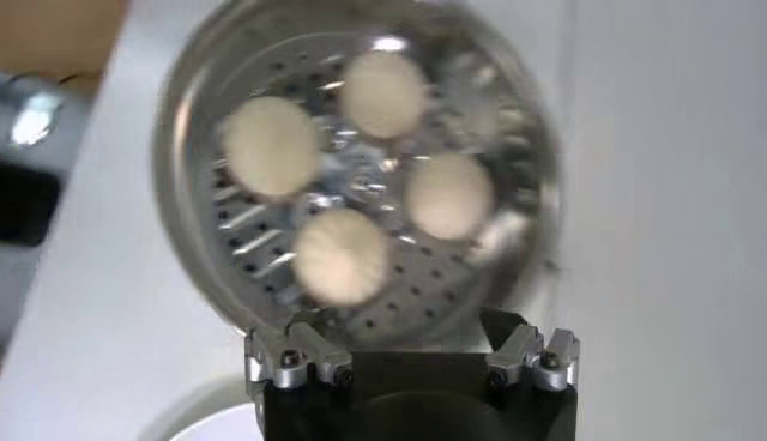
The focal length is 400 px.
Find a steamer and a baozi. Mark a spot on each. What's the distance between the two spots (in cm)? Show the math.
Steamer: pixel (515, 144), depth ≈ 33.6 cm
Baozi: pixel (342, 255), depth ≈ 30.9 cm
Offset in the image plane ≈ 17.1 cm
Depth offset = 33.6 − 30.9 = 2.7 cm
Straight-line distance = √(offset in the image plane² + depth offset²) = √(17.1² + 2.7²) = 17.3 cm
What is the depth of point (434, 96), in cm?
36.1
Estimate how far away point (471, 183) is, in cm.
33.5
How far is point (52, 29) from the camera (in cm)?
103.1
